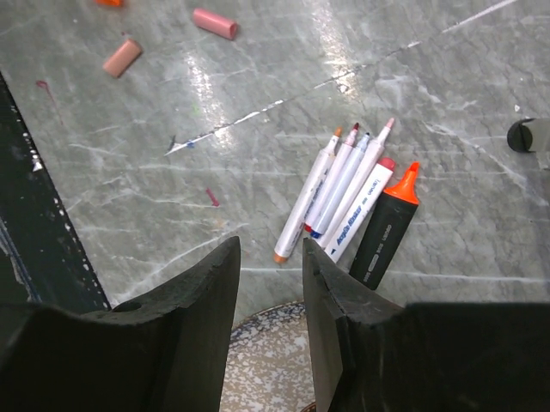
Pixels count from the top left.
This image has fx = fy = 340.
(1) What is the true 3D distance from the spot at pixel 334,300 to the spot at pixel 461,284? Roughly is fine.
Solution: 9 inches.
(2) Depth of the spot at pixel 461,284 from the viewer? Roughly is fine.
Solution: 10 inches.
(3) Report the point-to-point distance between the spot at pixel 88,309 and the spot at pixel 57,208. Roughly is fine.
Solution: 4 inches.
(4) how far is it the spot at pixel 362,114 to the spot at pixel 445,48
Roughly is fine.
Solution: 3 inches.
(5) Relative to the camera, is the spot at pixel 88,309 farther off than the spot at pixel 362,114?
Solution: Yes.
